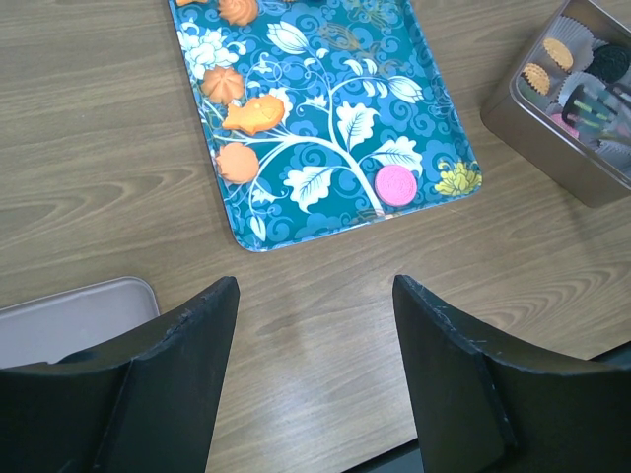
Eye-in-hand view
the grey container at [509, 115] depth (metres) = 0.41
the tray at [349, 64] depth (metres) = 0.42
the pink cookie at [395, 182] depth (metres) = 0.39
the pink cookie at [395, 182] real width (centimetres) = 4
